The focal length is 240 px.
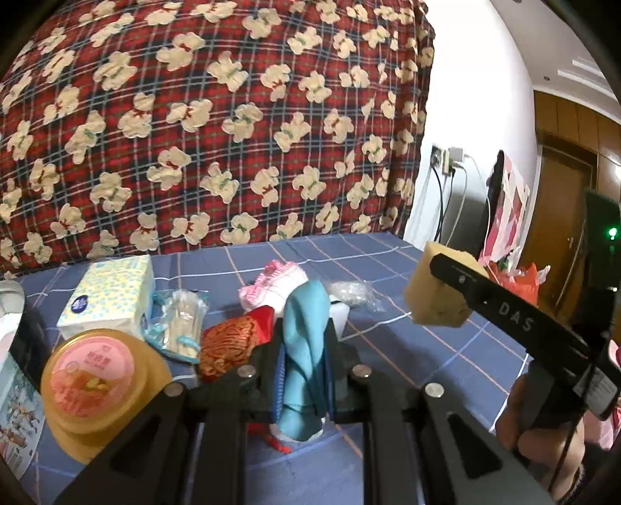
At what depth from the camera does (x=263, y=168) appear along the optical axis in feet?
1.379

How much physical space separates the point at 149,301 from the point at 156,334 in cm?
7.0

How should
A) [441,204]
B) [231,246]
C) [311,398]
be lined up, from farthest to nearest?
[441,204] > [231,246] > [311,398]

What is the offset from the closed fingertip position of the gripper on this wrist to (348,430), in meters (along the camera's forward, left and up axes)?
(0.020, -0.035, -0.093)

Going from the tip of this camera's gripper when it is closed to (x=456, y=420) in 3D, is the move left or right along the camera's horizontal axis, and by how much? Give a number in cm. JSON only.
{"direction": "right", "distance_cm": 4.7}

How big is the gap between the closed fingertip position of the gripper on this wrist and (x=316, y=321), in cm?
3.4

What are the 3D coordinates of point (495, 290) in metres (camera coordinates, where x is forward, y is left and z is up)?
(0.092, -0.098, -0.013)

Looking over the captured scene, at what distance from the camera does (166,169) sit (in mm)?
321

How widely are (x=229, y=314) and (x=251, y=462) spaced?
17.6cm

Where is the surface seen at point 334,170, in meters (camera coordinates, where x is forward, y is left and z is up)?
(0.488, -0.067, 0.209)

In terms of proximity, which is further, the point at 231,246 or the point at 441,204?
the point at 441,204

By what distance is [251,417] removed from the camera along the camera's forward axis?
6.4 cm

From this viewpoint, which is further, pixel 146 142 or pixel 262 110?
pixel 262 110

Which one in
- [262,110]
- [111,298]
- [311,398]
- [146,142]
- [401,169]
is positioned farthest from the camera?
[401,169]

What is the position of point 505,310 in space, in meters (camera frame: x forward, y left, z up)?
(0.085, -0.100, -0.022)

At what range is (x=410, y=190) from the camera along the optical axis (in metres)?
0.599

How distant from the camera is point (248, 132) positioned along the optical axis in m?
0.369

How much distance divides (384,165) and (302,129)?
0.826 ft

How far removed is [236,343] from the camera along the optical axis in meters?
0.179

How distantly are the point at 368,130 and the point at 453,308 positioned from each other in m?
0.482

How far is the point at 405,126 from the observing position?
1.653ft

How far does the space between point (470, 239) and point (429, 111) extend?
571mm

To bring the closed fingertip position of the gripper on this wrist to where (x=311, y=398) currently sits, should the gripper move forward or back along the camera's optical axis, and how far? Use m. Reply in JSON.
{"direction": "back", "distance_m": 0.044}

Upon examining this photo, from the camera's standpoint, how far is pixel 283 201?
47.4cm

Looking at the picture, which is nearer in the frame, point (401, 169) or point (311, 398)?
point (311, 398)

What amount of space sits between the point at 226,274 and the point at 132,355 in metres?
0.228

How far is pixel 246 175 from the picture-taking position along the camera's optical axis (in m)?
0.411
